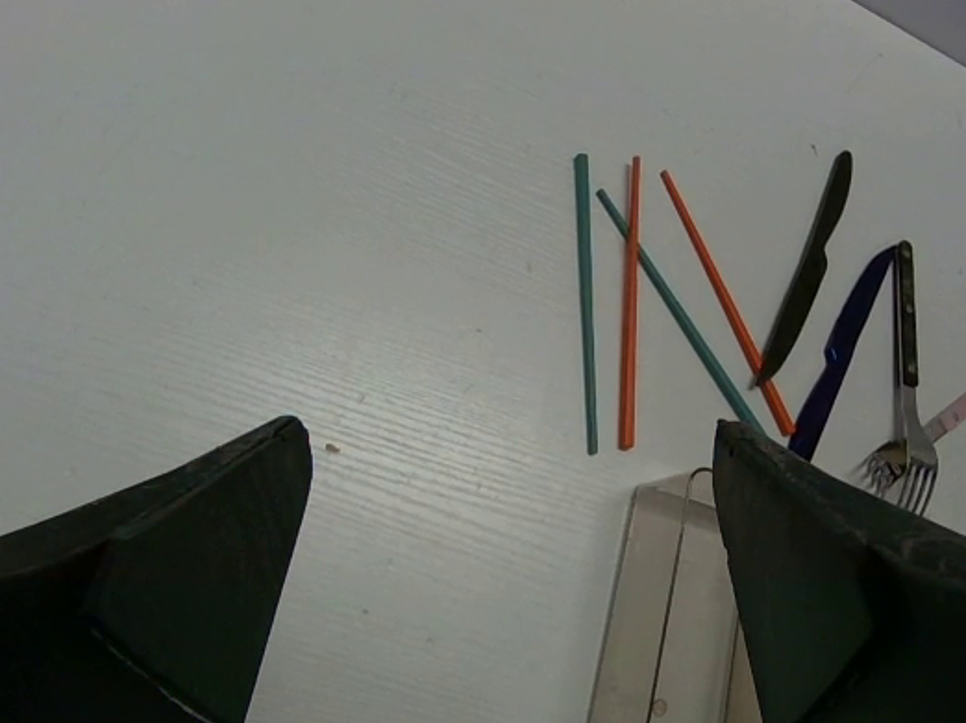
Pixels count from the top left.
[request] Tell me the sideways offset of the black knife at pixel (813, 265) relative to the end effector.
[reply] right: 0.195 m
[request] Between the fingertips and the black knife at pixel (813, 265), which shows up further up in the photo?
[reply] the black knife at pixel (813, 265)
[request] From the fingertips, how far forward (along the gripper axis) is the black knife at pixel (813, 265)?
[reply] 0.282 m
